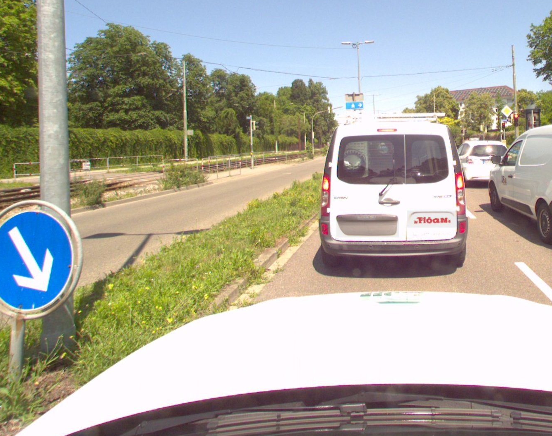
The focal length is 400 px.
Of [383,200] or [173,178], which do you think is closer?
[383,200]

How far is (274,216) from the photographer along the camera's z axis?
25.0 ft

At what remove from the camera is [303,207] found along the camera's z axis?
8.33m

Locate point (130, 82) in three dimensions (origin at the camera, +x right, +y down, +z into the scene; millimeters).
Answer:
(-14844, -14326, 46191)

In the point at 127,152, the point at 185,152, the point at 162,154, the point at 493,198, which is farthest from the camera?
the point at 185,152

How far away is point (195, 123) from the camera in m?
54.8

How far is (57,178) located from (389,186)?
2609 cm

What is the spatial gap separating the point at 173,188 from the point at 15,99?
17.3m

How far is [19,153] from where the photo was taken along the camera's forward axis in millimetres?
28073

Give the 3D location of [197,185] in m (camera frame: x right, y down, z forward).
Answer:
(-2.89, -1.36, 17.39)

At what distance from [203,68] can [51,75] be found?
1434 centimetres

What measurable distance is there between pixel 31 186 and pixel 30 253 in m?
16.4

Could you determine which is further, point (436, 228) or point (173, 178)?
point (173, 178)

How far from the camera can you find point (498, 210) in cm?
779

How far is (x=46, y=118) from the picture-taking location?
29680mm

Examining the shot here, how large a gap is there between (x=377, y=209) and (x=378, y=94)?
56523mm

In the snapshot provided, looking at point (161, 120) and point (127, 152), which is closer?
point (127, 152)

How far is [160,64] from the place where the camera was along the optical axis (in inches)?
1785

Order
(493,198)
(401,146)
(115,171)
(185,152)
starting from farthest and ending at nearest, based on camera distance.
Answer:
(185,152), (115,171), (493,198), (401,146)

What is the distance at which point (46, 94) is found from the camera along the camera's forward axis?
94.4 feet

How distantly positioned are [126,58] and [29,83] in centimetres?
1862

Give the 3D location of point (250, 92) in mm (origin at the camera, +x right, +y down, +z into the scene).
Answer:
(-4178, -20715, 68538)

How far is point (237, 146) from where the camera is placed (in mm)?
60731
